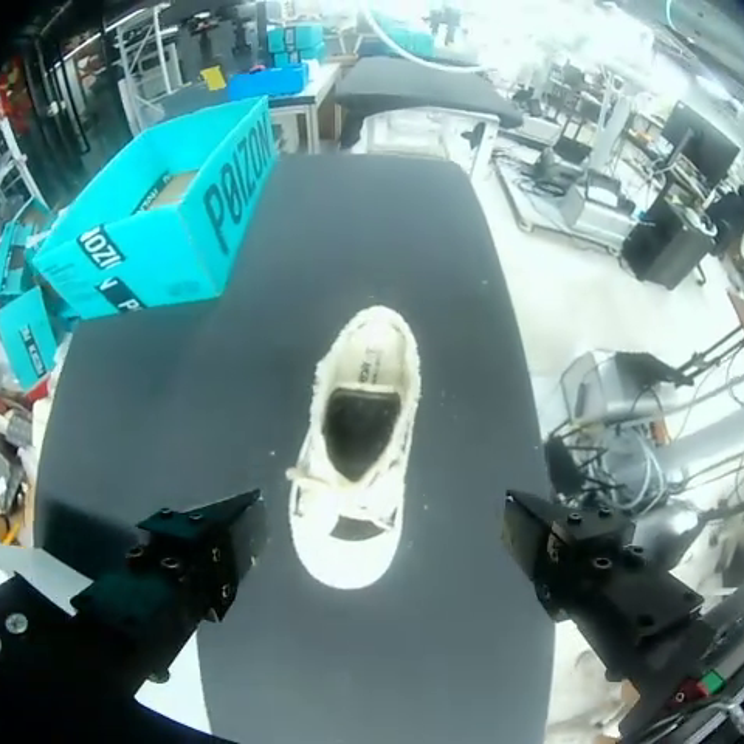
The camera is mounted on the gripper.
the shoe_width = 3 inches
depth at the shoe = 10 inches
